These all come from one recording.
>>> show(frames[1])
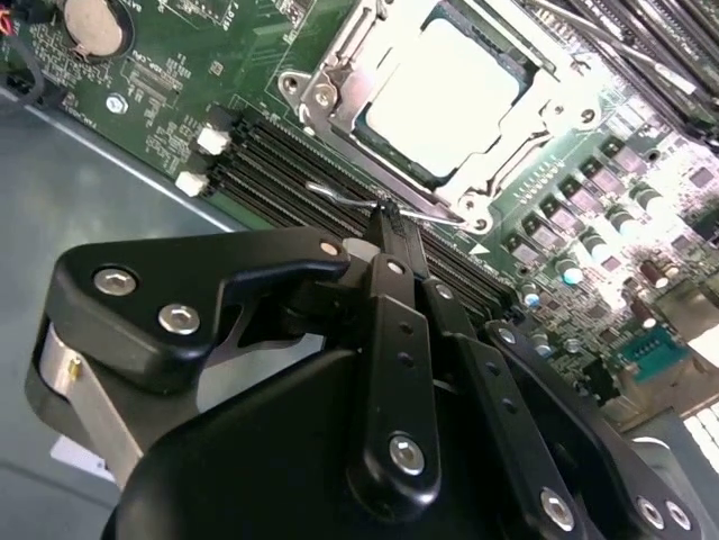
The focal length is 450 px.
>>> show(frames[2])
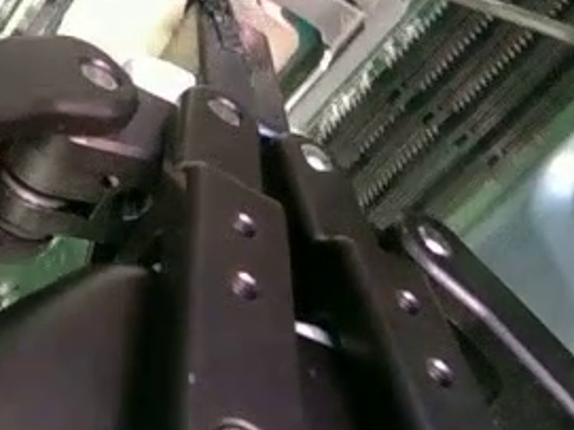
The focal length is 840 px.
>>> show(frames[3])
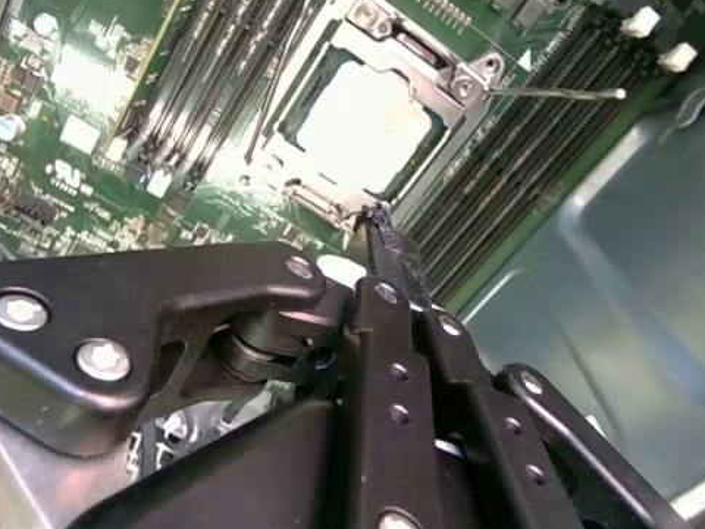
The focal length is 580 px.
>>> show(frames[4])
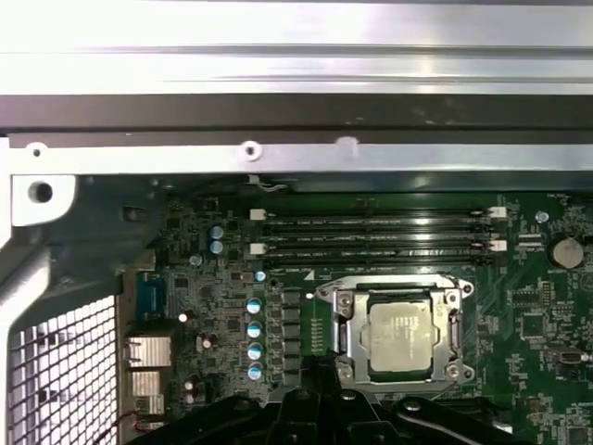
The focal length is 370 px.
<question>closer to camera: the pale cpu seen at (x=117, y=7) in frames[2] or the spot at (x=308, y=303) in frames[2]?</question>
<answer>spot at (x=308, y=303) in frames[2]</answer>
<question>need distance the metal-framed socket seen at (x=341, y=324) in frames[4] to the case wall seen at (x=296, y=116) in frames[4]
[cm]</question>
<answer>17.5</answer>
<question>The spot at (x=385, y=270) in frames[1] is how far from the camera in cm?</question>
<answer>11.9</answer>
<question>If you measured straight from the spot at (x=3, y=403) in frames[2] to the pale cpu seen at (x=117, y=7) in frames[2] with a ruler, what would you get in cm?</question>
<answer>11.1</answer>
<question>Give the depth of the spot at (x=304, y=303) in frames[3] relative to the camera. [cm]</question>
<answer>11.2</answer>
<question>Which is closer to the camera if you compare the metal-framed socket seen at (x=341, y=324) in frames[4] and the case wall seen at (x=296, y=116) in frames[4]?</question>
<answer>case wall</answer>
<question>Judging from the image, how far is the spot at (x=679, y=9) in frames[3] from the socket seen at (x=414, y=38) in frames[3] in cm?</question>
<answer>10.0</answer>
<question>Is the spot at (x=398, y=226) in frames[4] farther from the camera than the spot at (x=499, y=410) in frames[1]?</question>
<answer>yes</answer>
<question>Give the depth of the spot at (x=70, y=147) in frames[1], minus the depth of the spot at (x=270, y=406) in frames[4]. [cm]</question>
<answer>6.5</answer>
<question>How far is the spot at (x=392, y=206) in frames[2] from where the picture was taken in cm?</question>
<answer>21.0</answer>
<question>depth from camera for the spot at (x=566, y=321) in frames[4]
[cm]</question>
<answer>24.4</answer>
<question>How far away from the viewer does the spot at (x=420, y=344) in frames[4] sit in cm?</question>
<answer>23.3</answer>
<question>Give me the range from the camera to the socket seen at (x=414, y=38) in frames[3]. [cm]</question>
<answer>22.4</answer>
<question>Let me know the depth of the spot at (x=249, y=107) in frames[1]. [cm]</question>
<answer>16.9</answer>
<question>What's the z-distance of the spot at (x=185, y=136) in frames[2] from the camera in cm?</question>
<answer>11.3</answer>
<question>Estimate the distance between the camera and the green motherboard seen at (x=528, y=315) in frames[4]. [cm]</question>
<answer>24.4</answer>
